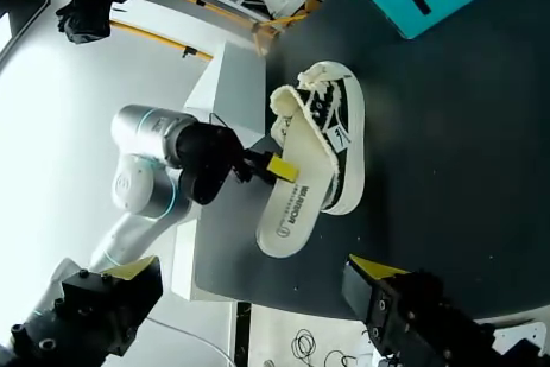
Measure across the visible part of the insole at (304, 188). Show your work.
Physical size ≈ 6.4 cm
Edge pixels: (277, 180), (324, 195)
Size in the image = √((324 − 277)² + (195 − 180)²) = 49 px
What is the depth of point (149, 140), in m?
0.395
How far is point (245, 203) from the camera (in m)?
0.598
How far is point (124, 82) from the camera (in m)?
1.640
